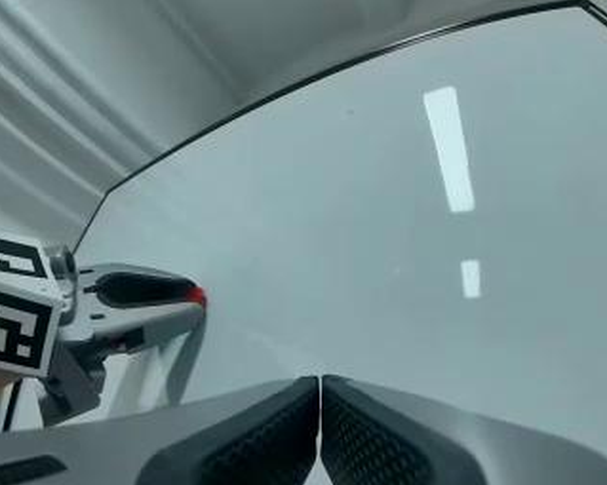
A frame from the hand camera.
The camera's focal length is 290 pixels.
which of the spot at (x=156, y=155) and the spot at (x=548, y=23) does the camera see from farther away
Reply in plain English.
That would be the spot at (x=156, y=155).
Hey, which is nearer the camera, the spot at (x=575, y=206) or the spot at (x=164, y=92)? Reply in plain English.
The spot at (x=575, y=206) is closer.
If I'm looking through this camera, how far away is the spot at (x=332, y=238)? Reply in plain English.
Close to 9.0in.
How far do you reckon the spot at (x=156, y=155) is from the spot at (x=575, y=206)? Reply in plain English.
Roughly 50.5in.
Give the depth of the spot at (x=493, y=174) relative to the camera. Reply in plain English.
Its depth is about 7.0in.
